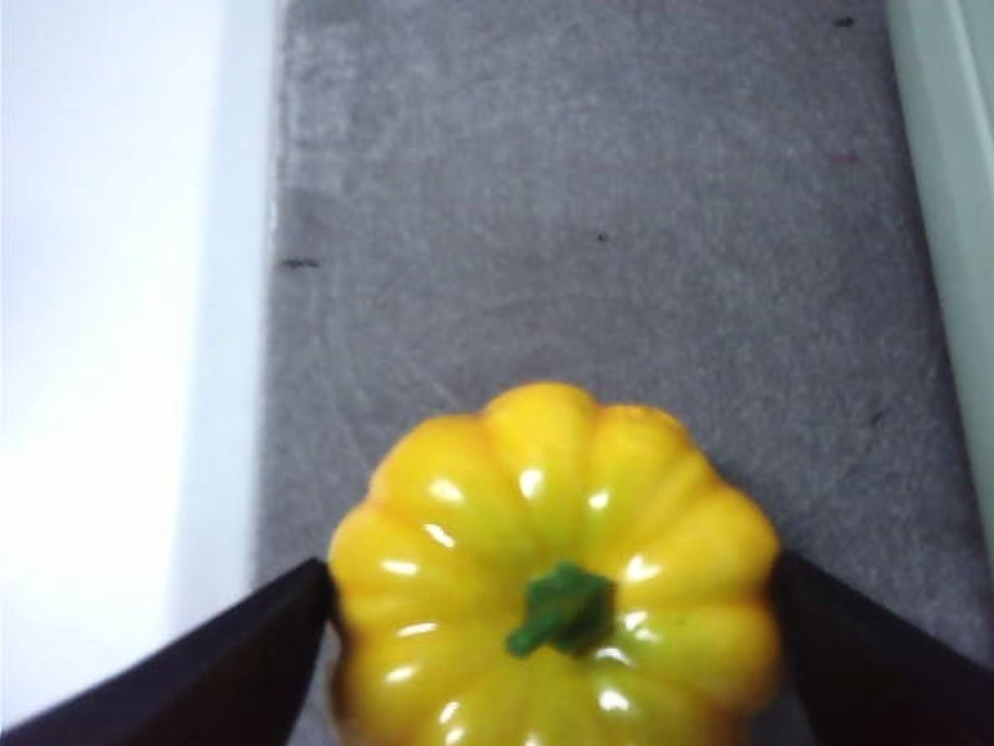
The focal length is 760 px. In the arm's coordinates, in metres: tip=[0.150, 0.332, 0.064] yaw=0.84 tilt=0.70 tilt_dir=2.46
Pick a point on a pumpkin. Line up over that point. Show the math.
Pumpkin: pixel (558, 657)
Spot straight below the gripper: (556, 582)
Offset right in the image ≈ 0.000 m
Offset up in the image ≈ -0.012 m
Image right, in the arm's axes = (cos(yaw), sin(yaw)) = (cos(0.84), sin(0.84)) = (0.667, 0.745)
Image up, in the arm's axes = (-sin(yaw), cos(yaw)) = (-0.745, 0.667)
Move = offset right * image right + offset up * image up = 0.000 * (0.667, 0.745) + (-0.012) * (-0.745, 0.667) = (0.009, -0.008) m
Goal = tip + move = (0.150, 0.332) + (0.009, -0.008) = (0.159, 0.324) m
Length of the move = sqrt(0.009^2 + (-0.008)^2) = 0.012 m
Lined up before moving (within 0.02 m)? 0.012 < 0.02, so yes
